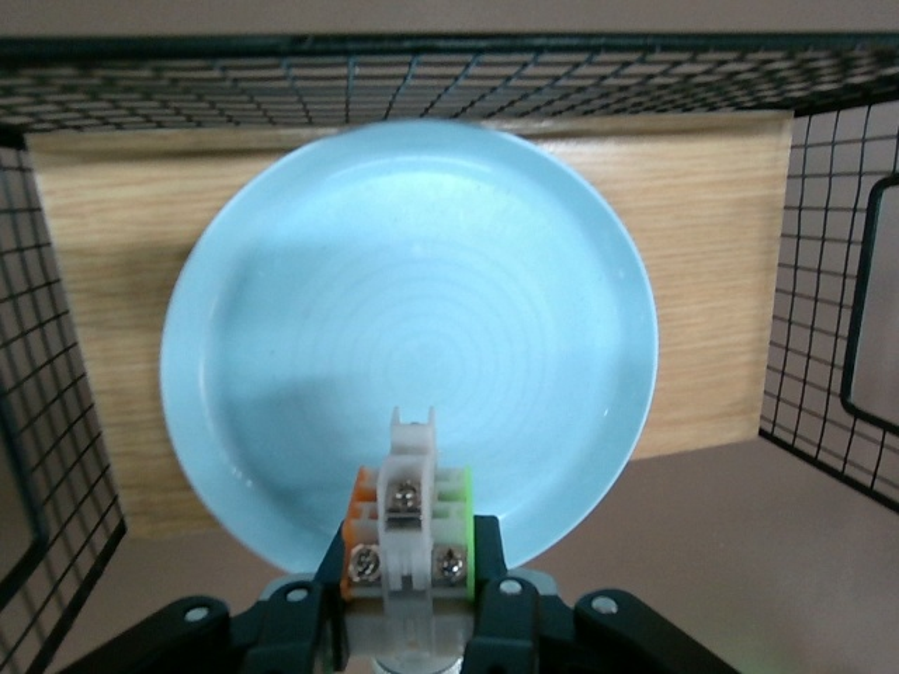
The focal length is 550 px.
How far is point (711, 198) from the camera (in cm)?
22.8
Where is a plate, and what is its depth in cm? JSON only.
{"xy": [413, 267], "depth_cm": 20.6}
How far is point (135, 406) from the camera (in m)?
0.199
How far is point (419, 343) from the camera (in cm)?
21.5
